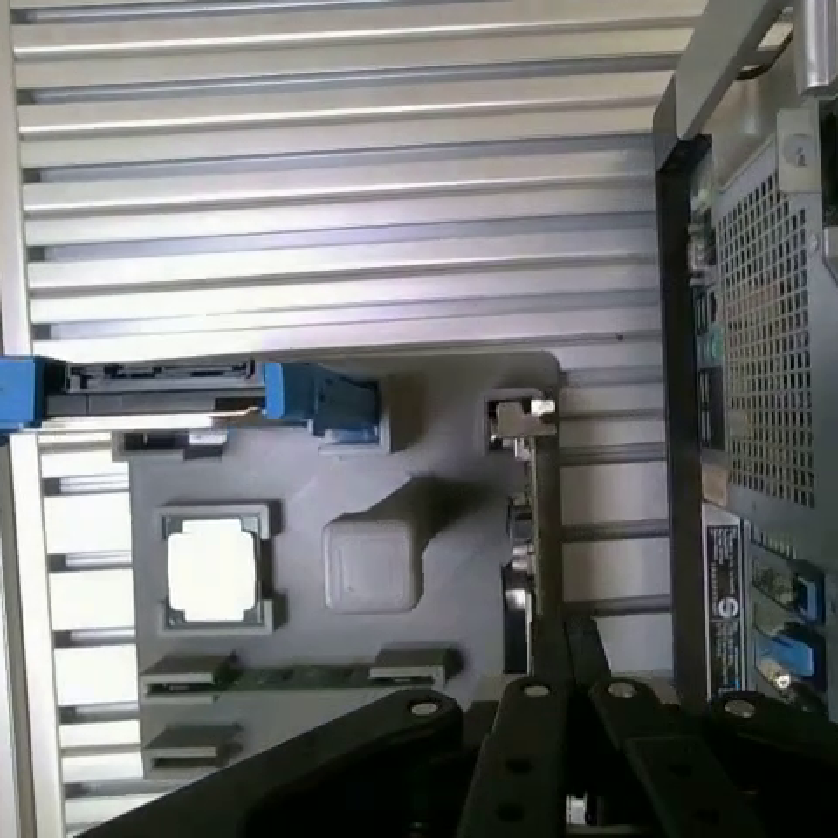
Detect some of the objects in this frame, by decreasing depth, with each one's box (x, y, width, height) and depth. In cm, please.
- metal bracket: [674, 0, 112, 140], 22.8 cm
- blue and black bracket: [754, 623, 72, 70], 21.8 cm
- metal bracket: [777, 108, 45, 86], 19.6 cm

